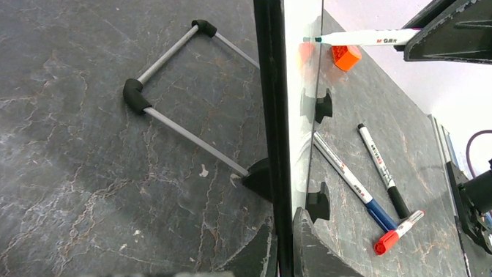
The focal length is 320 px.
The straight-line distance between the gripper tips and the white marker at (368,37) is 0.141 m.
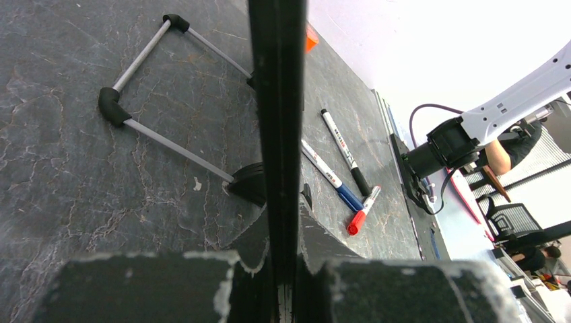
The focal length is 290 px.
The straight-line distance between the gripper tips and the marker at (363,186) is 0.266 m.
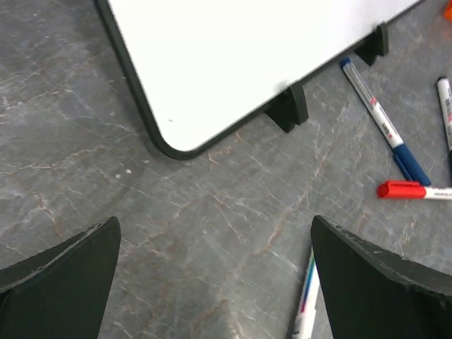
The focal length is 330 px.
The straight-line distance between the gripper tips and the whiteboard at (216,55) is 0.108 m.
